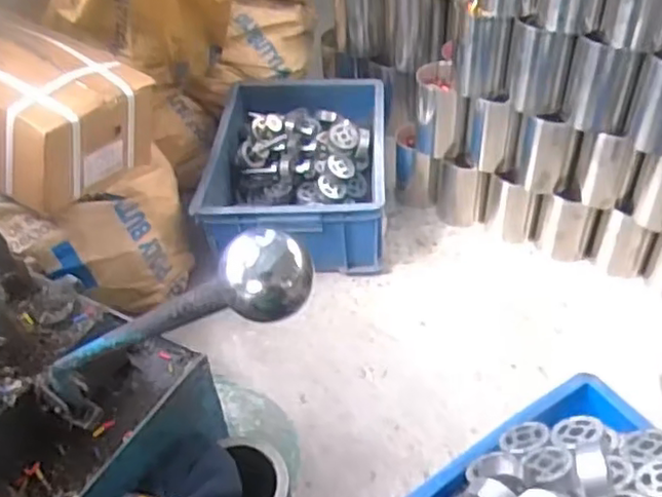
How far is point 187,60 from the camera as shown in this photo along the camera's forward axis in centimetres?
112.6

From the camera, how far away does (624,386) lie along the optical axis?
0.930 m

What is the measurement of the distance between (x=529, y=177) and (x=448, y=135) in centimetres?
14.9

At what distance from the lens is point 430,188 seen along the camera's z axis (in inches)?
46.53

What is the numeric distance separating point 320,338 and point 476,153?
1.274ft

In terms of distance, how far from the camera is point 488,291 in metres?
1.076

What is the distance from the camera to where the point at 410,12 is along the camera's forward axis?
4.020 feet

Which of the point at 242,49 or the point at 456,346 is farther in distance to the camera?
the point at 242,49

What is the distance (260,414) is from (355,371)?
0.150 metres

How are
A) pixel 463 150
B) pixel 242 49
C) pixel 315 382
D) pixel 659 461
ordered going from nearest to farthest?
1. pixel 659 461
2. pixel 315 382
3. pixel 463 150
4. pixel 242 49

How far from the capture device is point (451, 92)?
1.061 m

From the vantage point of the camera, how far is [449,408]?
3.059 ft

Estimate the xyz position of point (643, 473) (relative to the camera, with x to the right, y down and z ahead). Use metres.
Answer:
(0.278, 0.201, 0.605)

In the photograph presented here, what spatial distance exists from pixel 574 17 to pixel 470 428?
55.5 cm

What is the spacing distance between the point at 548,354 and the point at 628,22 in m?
0.458

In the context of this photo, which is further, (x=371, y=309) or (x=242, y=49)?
(x=242, y=49)

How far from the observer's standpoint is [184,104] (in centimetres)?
124.1

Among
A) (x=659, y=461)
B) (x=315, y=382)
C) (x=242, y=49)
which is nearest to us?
(x=659, y=461)

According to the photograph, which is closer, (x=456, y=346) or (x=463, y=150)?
(x=456, y=346)

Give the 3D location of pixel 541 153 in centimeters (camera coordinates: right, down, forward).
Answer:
(31.5, -14.2, 101.6)

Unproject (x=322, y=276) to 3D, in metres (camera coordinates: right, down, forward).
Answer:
(-0.013, 0.046, 1.100)

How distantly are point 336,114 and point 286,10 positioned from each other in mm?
293

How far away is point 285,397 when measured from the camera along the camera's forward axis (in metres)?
0.951
